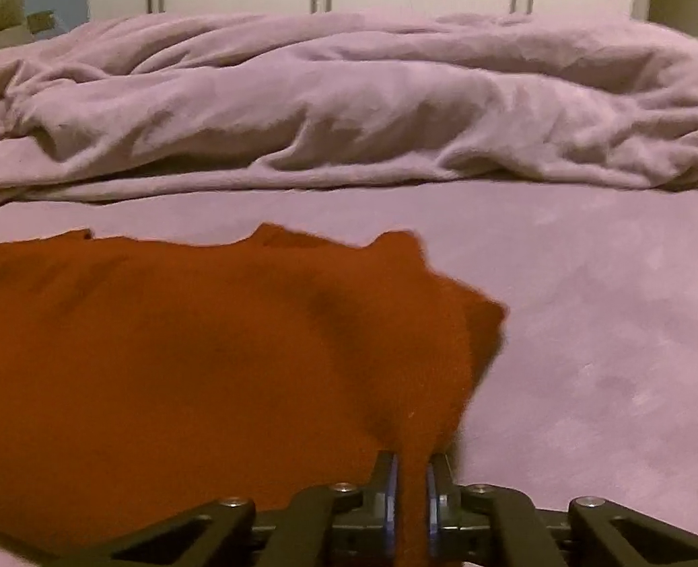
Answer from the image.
- How far away does the point at (384, 123) sit from the point where this was shot?
- 18.4 inches
- Quick check: how far is the point at (80, 177) from the point at (384, 123)?
- 13.8 inches
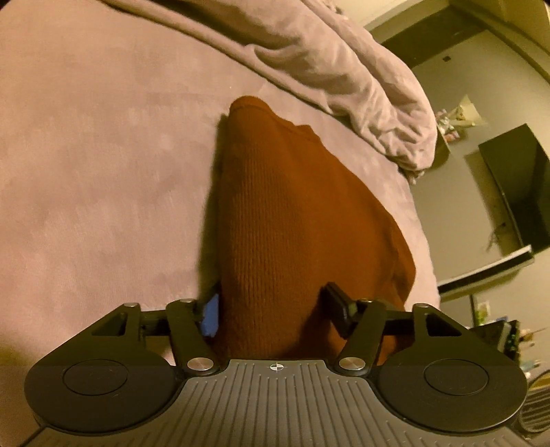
- How far away does the point at (419, 36) sit from the point where this was shot?
- 92.0 inches
- Quick check: how far is the point at (419, 36) from the point at (186, 21)?
- 148.0 inches
